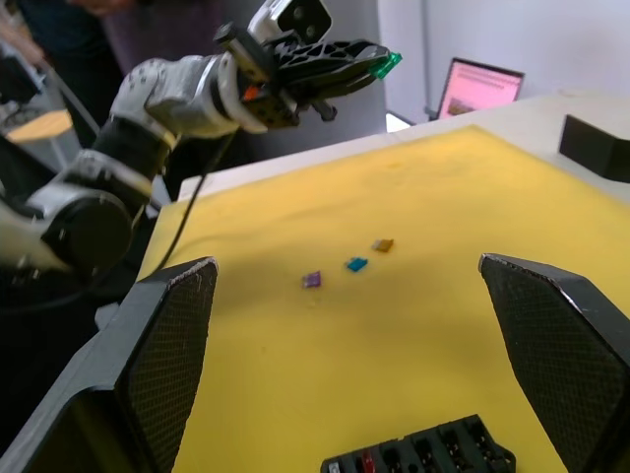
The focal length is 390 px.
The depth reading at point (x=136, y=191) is 35 centimetres.
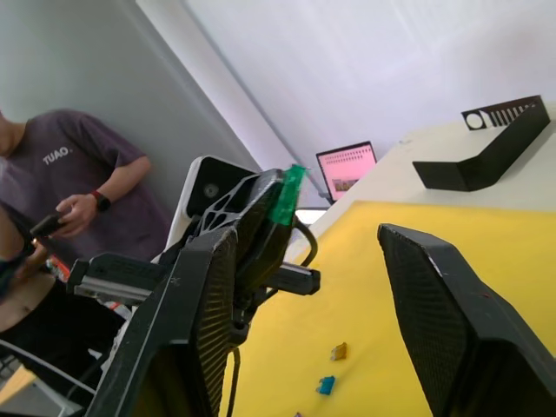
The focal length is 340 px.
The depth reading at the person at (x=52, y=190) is 107 centimetres.
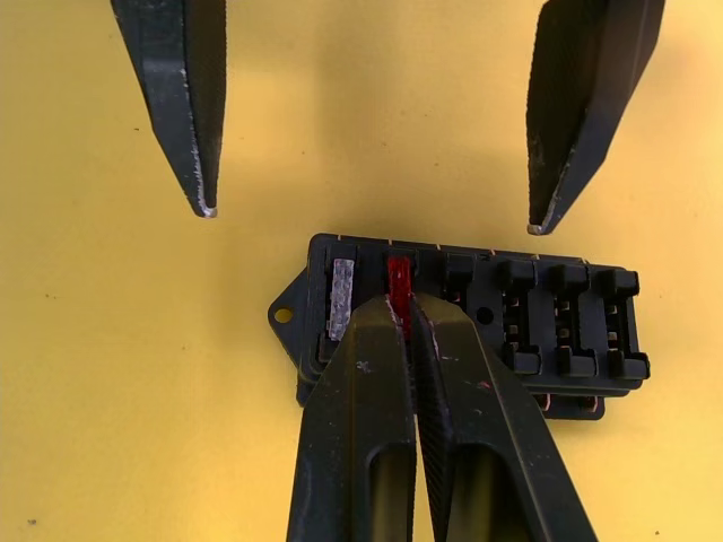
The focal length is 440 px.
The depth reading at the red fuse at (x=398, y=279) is 11 centimetres.
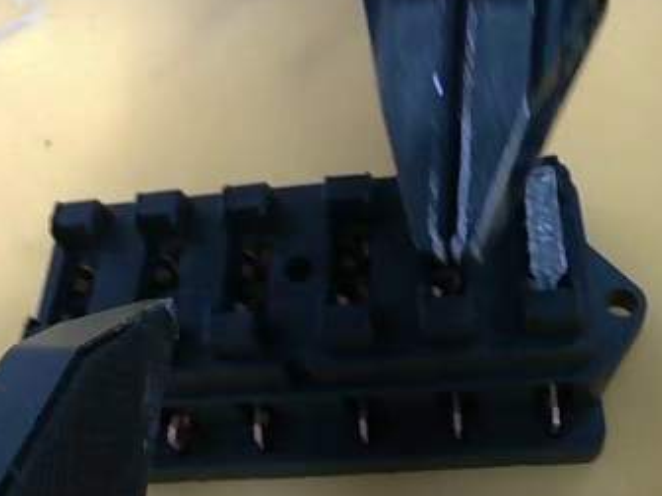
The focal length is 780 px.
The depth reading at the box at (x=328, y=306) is 12 centimetres.
